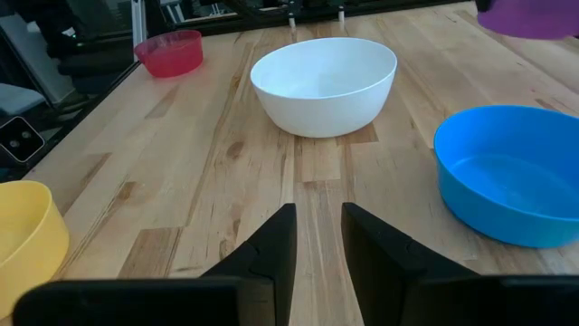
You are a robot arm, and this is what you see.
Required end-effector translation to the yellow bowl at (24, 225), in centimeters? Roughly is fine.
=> left by 25 centimeters, down by 9 centimeters, forward by 13 centimeters
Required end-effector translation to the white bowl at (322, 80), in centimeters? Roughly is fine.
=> right by 3 centimeters, up by 2 centimeters, forward by 32 centimeters
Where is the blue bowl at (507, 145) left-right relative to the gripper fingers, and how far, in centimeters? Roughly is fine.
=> right by 18 centimeters
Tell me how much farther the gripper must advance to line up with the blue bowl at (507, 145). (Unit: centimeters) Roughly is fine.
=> approximately 15 centimeters
